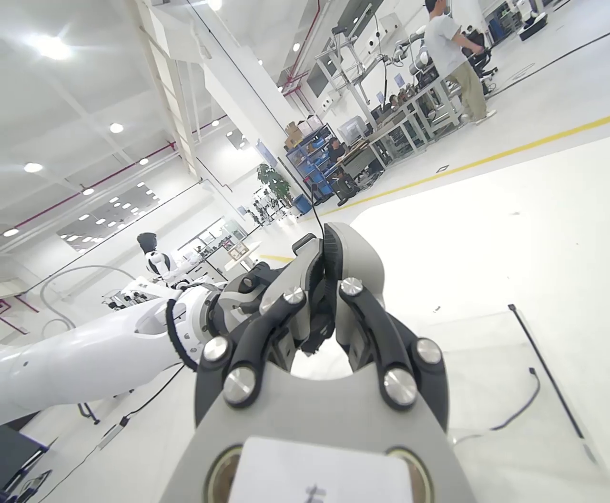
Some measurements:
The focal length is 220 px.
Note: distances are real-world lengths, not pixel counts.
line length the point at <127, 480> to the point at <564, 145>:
4.0 meters
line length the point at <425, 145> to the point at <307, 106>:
4.1 meters
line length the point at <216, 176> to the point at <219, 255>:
4.0 meters
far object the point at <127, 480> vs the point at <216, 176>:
the point at <216, 176>
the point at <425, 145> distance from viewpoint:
3.6 meters
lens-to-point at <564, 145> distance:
1.5 meters
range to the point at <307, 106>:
6.2 meters
